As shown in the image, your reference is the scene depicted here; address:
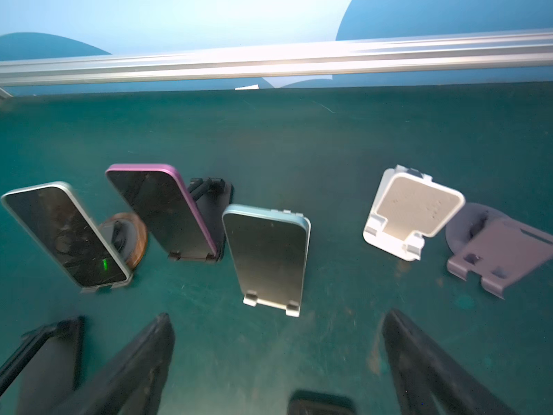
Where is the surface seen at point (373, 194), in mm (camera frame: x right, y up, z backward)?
(140, 18, -337)

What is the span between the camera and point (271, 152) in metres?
0.386

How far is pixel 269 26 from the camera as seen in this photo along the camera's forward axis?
32.0cm

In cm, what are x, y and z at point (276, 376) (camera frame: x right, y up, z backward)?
(0.0, -17.9, -27.0)

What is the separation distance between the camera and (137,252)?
1.098 feet

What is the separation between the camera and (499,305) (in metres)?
0.272

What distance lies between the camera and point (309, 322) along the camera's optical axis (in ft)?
0.939

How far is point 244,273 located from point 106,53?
43.5 cm

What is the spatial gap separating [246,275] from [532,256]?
287mm

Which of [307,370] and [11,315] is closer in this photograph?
[307,370]

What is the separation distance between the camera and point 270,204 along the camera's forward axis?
350mm

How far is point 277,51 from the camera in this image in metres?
0.346

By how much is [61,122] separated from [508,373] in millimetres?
798

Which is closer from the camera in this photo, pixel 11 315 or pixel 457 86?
pixel 11 315

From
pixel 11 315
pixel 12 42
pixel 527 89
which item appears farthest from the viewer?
pixel 12 42

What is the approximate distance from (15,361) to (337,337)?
35.7cm

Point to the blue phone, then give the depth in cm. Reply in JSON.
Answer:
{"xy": [269, 252], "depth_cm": 20.2}

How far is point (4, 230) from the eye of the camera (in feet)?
1.268
